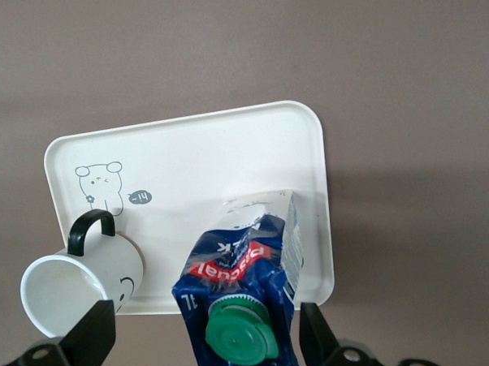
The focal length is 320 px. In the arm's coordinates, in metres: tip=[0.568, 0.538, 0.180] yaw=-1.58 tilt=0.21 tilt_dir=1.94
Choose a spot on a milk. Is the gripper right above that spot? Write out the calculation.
Milk: pixel (241, 269)
Going straight down, the gripper lands at: (210, 310)
Error right in the picture: about 0.015 m
Error up in the picture: about 0.020 m
Picture right, in the arm's axes = (cos(yaw), sin(yaw)) = (cos(-1.58), sin(-1.58)) = (-0.009, -1.000)
Picture up, in the arm's axes = (-sin(yaw), cos(yaw)) = (1.000, -0.009)
Move = error right * picture right + error up * picture up = 0.015 * (-0.009, -1.000) + 0.020 * (1.000, -0.009) = (0.020, -0.015) m
Goal = tip + move = (0.568, 0.538) + (0.020, -0.015) = (0.588, 0.523) m
Distance to move = sqrt(0.020^2 + (-0.015)^2) = 0.025 m
Lined up (within 0.02 m)? 0.025 >= 0.02, so no
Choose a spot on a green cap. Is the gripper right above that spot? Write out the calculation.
Green cap: pixel (241, 329)
Going straight down, the gripper lands at: (210, 310)
Error right in the picture: about 0.019 m
Error up in the picture: about 0.003 m
Picture right, in the arm's axes = (cos(yaw), sin(yaw)) = (cos(-1.58), sin(-1.58)) = (-0.009, -1.000)
Picture up, in the arm's axes = (-sin(yaw), cos(yaw)) = (1.000, -0.009)
Move = error right * picture right + error up * picture up = 0.019 * (-0.009, -1.000) + 0.003 * (1.000, -0.009) = (0.003, -0.019) m
Goal = tip + move = (0.568, 0.538) + (0.003, -0.019) = (0.571, 0.519) m
Distance to move = sqrt(0.003^2 + (-0.019)^2) = 0.019 m
Lined up (within 0.02 m)? 0.019 < 0.02, so yes
